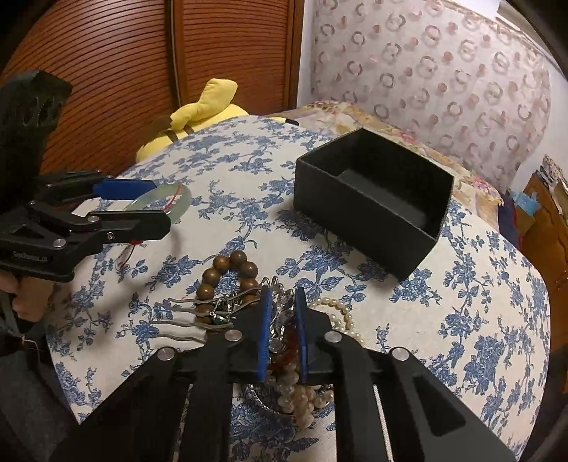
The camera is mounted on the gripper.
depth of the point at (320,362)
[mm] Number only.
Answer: 68
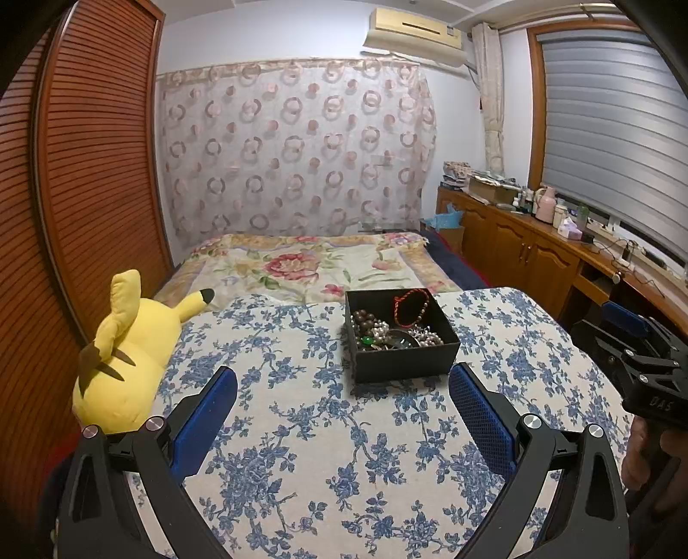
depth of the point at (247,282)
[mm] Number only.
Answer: 1066
